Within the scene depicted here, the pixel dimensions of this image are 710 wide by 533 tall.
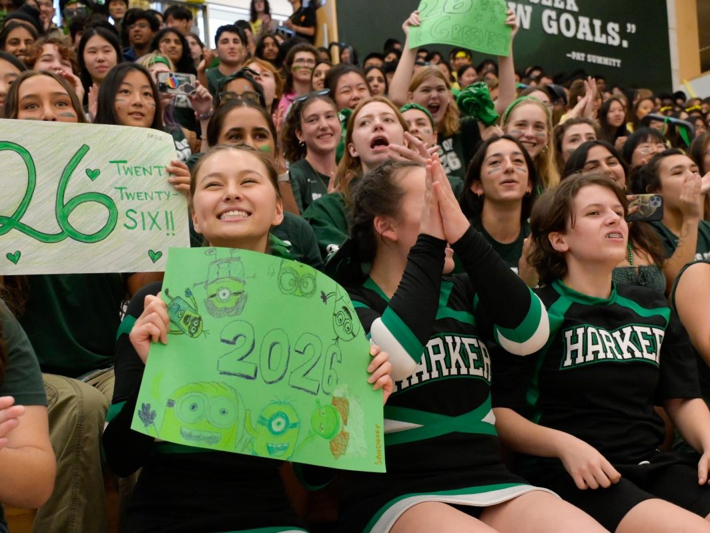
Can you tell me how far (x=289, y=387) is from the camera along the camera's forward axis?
149cm

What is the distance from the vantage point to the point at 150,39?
5971 mm

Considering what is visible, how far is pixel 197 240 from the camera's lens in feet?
8.36

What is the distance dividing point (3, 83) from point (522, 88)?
12.9 ft

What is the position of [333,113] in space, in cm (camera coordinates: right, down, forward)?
(-10, -74, 373)

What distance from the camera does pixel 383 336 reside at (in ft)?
5.66

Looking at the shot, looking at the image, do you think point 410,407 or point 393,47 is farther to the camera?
point 393,47

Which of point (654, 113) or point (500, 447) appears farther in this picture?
point (654, 113)

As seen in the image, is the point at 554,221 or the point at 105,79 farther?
the point at 105,79

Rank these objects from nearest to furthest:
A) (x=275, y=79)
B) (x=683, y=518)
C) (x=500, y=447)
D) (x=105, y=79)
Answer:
(x=683, y=518) → (x=500, y=447) → (x=105, y=79) → (x=275, y=79)

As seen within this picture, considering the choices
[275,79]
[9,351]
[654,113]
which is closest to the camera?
[9,351]

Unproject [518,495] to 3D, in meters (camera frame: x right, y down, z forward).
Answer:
(0.37, 0.52, 1.73)

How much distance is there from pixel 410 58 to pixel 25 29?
2.42m

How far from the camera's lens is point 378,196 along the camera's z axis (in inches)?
82.0

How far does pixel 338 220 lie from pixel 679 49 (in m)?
11.2

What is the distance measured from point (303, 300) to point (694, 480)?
1138 mm

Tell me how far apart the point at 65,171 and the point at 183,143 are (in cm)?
171

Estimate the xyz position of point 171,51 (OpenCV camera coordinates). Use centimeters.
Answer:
(-130, -152, 541)

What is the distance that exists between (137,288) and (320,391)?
3.23 ft

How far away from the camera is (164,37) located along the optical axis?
542 cm

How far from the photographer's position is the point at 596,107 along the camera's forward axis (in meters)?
6.94

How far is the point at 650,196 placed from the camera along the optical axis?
9.46ft

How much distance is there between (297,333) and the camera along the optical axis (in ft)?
5.04
